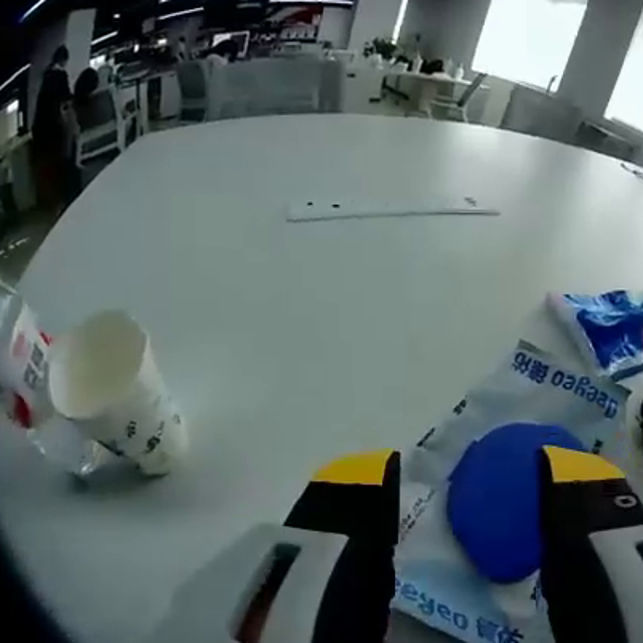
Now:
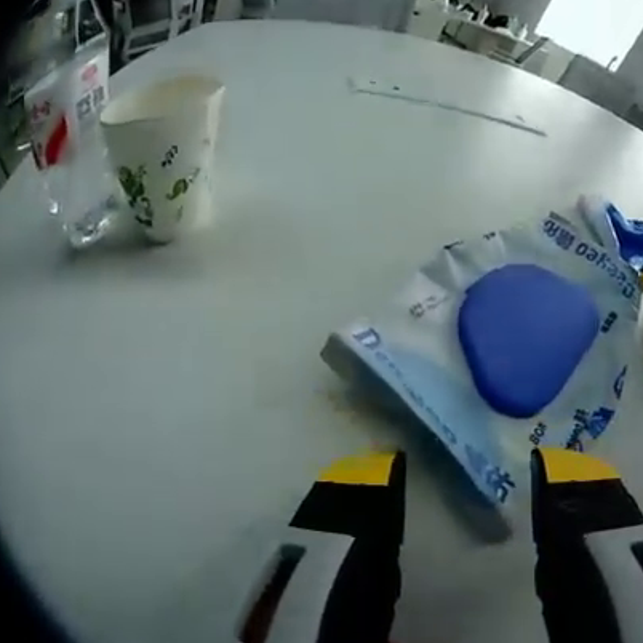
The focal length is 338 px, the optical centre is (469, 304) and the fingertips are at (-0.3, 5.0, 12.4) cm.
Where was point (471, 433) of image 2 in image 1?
[478, 608]
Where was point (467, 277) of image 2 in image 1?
[448, 463]
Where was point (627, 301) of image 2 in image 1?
[612, 421]
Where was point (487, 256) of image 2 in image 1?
[462, 432]
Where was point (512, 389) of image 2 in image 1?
[508, 559]
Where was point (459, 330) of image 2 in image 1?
[450, 520]
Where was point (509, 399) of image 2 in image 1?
[507, 569]
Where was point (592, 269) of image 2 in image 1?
[571, 401]
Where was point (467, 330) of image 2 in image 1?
[457, 518]
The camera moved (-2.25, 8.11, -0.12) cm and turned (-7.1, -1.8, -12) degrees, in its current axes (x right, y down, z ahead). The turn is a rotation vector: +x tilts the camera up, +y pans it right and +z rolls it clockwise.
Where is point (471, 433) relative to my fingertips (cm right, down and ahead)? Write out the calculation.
In image 1: (478, 608)
Lens distortion: too large to triangulate
Depth ≈ 13.1 cm
Right of the camera ≈ 0.1 cm
Down from the camera ≈ 5.3 cm
From the fingertips = (right, down, depth) - fingertips = (0.1, 5.3, 13.1) - (-0.3, 5.0, 12.4) = (0.4, 0.3, 0.7) cm
Between the fingers? maybe
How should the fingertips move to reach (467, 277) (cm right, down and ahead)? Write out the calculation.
In image 1: (448, 463)
Lens distortion: too large to triangulate
Depth ≈ 18.8 cm
Right of the camera = (x - centre x) * depth / focal length = (467 - 469) * 18.8 / 338 = -0.1 cm
Down from the camera = (y - centre y) * depth / focal length = (277 - 304) * 18.8 / 338 = -1.5 cm
From the fingertips = (right, down, depth) - fingertips = (-0.1, -1.5, 18.8) - (-0.3, 5.0, 12.4) = (0.2, -6.5, 6.4) cm
Between the fingers? no
